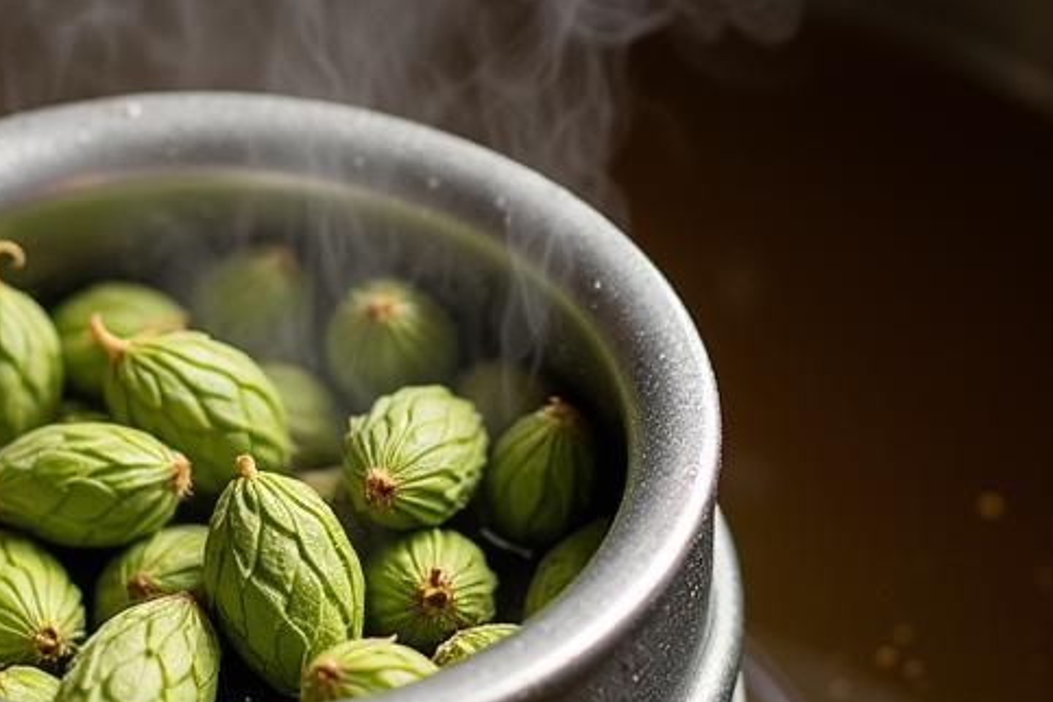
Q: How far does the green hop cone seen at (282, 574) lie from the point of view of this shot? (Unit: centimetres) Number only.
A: 50.6
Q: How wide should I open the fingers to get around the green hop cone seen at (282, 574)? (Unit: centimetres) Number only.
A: 1.5
